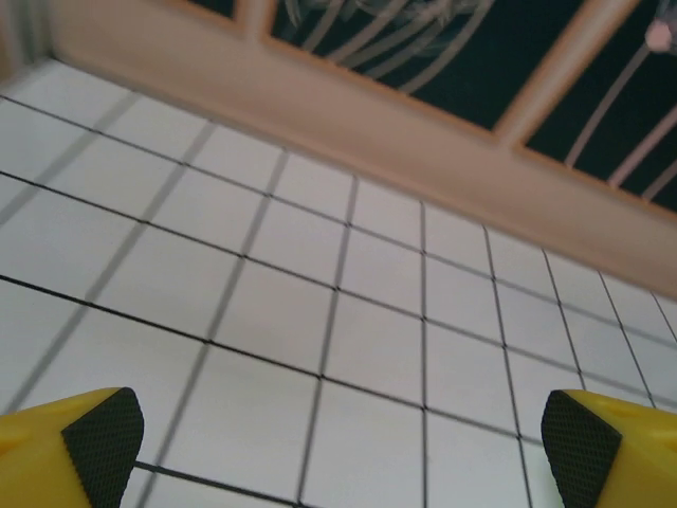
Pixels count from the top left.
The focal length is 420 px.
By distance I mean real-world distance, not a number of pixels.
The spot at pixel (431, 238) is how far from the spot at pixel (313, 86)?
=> It's about 10 in.
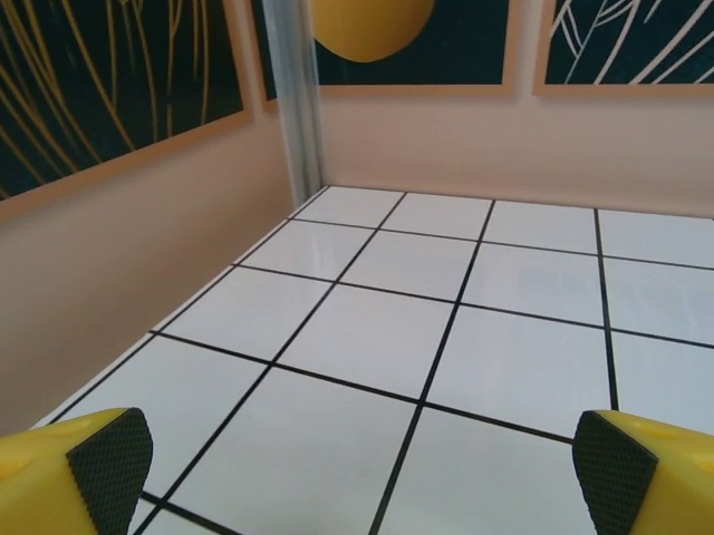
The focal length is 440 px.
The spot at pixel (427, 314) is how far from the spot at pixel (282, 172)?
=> It's about 12 in.
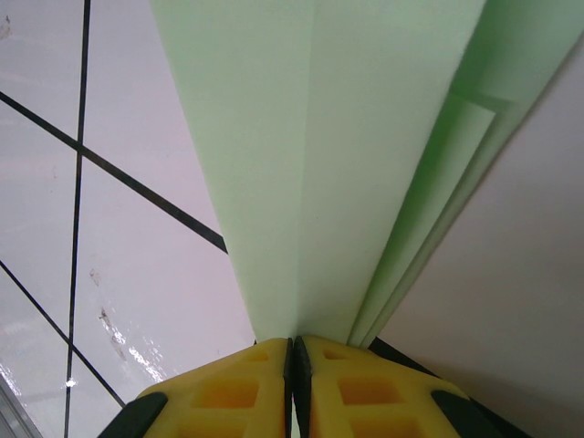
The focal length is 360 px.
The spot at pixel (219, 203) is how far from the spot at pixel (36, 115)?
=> It's about 4 in.
